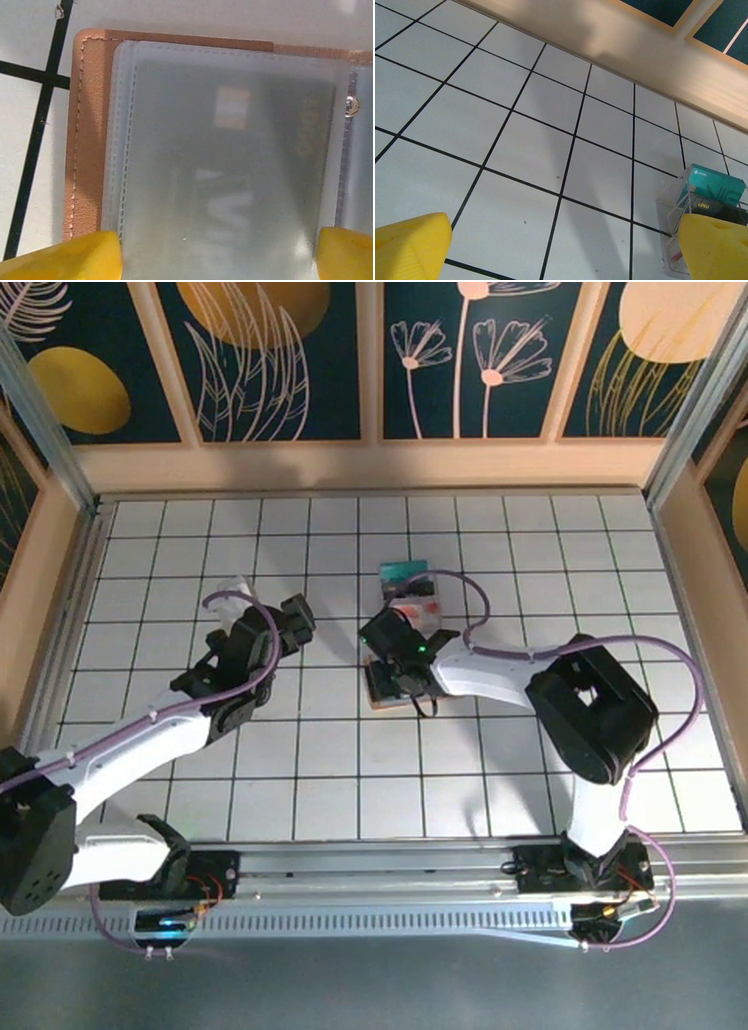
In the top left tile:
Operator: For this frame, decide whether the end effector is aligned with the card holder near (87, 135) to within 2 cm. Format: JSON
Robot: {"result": false}
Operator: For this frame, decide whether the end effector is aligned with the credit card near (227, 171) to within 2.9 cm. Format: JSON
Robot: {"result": true}
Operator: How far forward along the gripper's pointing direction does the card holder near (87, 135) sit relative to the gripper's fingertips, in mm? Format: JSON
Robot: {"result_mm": 21}
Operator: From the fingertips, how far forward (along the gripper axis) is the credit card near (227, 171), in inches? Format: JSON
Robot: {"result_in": 0.4}
